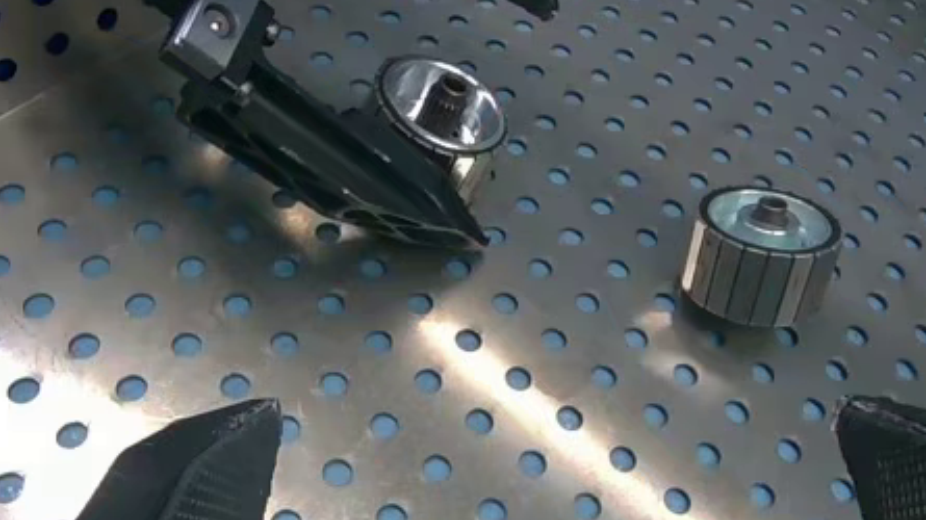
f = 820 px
**To grasp the metal roller at [762, 252], what opening width is needed (inches)?**
Approx. 1.4 inches

**What's the distance from my viewpoint to the metal roller at [762, 252] (inches)?**
Approx. 8.1 inches

